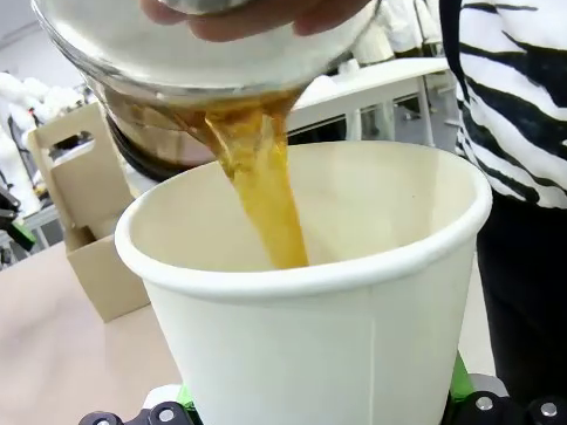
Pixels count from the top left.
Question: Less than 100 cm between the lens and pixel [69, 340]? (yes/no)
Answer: yes

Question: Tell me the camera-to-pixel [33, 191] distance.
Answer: 190.2 cm

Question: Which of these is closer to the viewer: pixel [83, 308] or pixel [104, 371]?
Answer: pixel [104, 371]

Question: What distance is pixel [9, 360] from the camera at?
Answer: 41.8 cm

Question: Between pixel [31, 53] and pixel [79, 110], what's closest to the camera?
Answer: pixel [79, 110]

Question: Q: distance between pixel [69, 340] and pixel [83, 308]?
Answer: 6.7 cm

